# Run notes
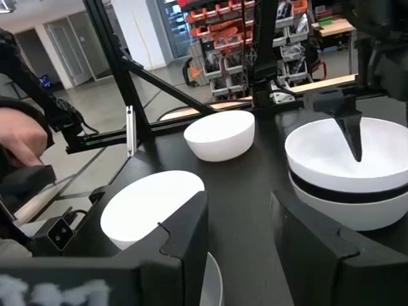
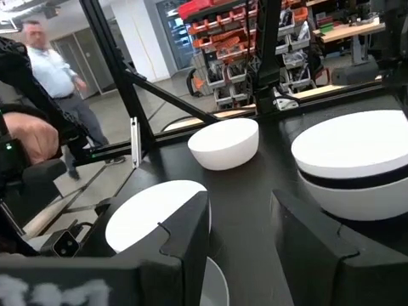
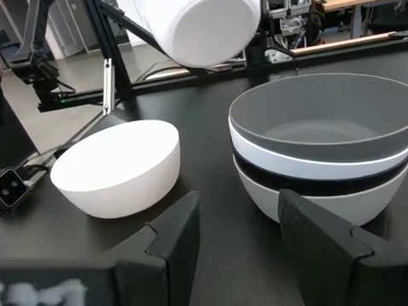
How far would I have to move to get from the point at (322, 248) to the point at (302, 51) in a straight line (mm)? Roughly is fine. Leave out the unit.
706
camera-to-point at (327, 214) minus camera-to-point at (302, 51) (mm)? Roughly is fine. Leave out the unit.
-601
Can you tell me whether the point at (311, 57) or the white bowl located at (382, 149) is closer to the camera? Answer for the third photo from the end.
white bowl located at (382, 149)
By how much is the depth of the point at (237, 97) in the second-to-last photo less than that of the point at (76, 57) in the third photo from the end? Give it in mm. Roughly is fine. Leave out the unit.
2776
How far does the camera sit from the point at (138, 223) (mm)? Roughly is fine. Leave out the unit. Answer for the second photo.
442
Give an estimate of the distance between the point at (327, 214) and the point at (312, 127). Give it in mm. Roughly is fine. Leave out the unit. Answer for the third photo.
244
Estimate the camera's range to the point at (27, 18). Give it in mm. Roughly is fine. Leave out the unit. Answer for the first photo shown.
4684
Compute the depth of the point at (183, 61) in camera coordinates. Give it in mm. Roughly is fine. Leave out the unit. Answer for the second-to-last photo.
5069
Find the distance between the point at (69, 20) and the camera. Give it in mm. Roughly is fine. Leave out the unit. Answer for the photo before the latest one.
4591
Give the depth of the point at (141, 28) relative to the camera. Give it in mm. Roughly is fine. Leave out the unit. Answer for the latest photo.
653
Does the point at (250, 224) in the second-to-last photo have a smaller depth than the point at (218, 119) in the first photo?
yep
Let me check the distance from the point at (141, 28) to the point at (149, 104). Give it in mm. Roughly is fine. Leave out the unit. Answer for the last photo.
184
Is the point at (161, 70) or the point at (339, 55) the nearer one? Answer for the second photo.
point at (339, 55)
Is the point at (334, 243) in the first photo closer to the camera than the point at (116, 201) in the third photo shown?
yep
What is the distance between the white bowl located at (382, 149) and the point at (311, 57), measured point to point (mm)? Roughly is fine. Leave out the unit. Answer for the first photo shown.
2227
